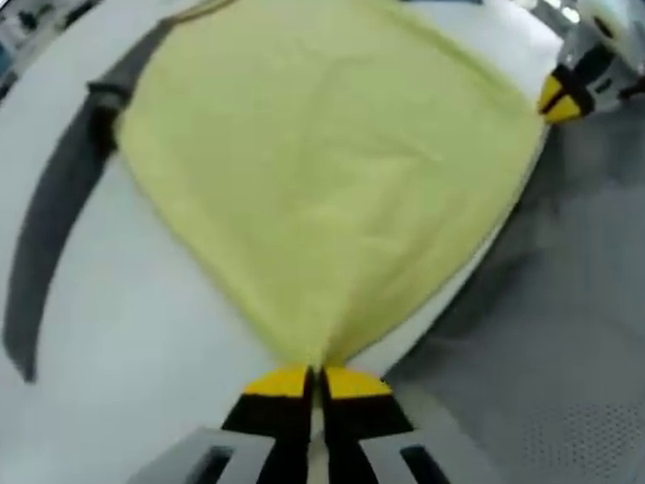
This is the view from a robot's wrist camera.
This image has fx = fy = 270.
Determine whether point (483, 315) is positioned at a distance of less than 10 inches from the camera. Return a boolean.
true
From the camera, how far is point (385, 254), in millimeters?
144 millimeters.
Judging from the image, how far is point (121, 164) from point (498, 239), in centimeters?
Roughly 28.7 centimeters.
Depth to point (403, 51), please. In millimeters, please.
Looks like 194 millimeters.
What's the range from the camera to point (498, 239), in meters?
Somewhere near 0.158 meters.
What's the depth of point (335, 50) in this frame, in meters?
It's 0.190 meters away.
